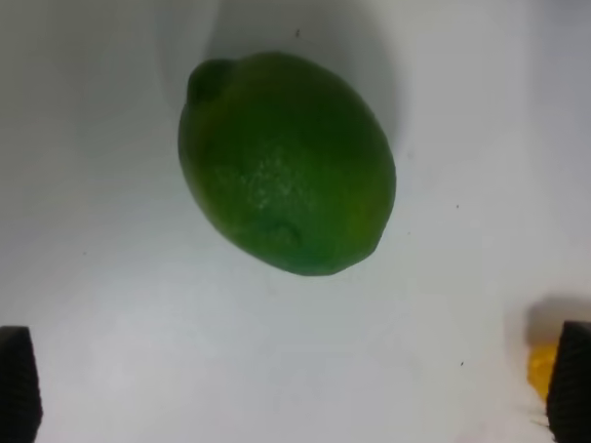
Going by depth from the camera, is the surface at <565, 85> the nearer one relative to the surface at <323, 262>?
No
In this picture, how far from the camera is the surface at <383, 385>?
247 millimetres
Depth of the surface at <178, 34> from the viewer?
222 millimetres
The surface at <23, 83> vs the surface at <246, 63>: how much deeper into the scene is the first?
46 millimetres
